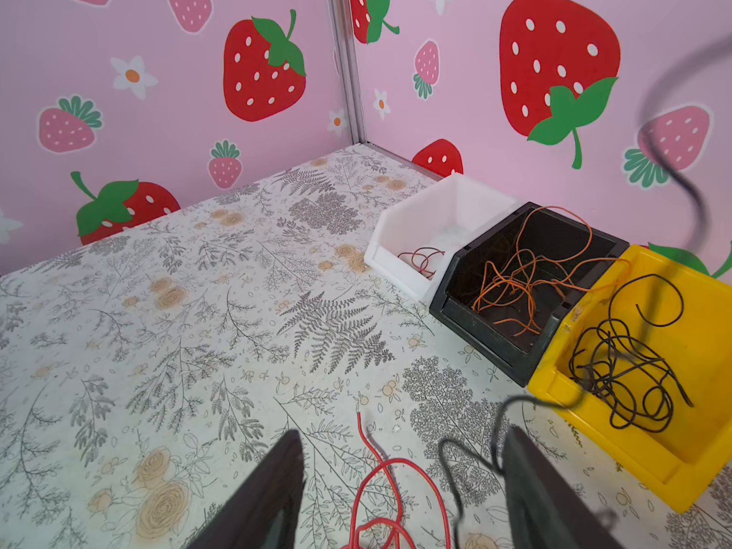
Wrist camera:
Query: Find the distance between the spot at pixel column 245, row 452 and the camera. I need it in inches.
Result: Around 12.5 inches.
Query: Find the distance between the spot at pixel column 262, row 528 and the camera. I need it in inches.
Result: Around 2.9 inches.
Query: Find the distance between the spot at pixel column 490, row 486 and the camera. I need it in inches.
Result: Around 10.3 inches.
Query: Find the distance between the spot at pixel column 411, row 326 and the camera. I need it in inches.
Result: Around 15.3 inches.
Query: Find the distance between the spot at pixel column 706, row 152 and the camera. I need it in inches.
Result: Around 12.3 inches.
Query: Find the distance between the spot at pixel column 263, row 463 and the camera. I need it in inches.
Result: Around 3.3 inches.
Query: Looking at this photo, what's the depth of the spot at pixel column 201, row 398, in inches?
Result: Around 14.5 inches.
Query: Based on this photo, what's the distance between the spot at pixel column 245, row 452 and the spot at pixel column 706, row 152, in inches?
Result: Around 21.2 inches.
